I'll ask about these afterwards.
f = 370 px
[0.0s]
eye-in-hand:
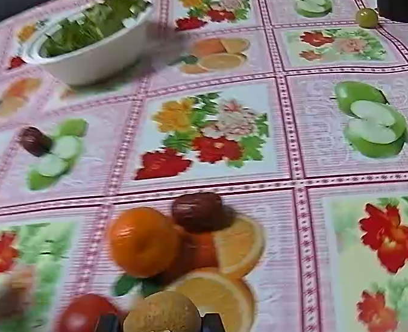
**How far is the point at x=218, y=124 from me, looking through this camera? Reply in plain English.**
I'd estimate 27.5 centimeters.

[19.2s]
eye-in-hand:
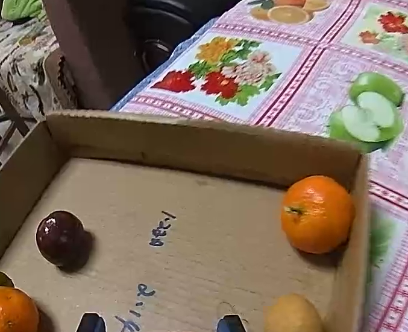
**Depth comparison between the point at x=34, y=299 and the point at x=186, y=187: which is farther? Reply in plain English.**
I'd go with the point at x=186, y=187.

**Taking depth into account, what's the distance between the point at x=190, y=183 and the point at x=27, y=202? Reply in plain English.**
That's roughly 10.9 centimeters.

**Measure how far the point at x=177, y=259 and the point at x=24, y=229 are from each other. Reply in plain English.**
roughly 10.8 centimeters

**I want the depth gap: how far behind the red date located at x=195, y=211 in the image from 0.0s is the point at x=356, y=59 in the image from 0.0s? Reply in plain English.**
10.4 centimeters.

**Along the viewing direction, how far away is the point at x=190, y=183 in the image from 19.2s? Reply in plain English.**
21.7 centimeters, roughly.

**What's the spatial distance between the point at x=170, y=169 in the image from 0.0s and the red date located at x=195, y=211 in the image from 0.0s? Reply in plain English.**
Approximately 5.8 centimeters.

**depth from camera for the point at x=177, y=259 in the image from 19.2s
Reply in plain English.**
Somewhere near 18.3 centimeters.

